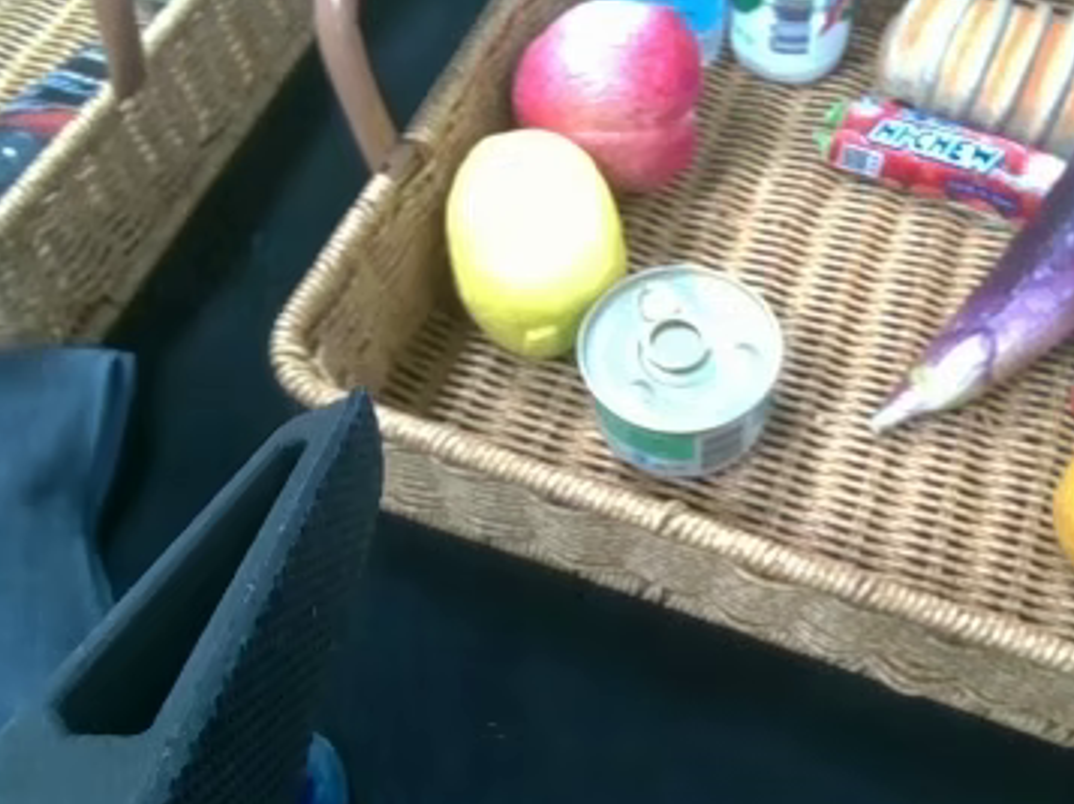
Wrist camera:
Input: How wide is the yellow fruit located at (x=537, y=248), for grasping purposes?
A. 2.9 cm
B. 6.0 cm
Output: B
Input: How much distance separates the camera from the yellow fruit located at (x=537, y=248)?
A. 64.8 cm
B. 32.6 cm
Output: B
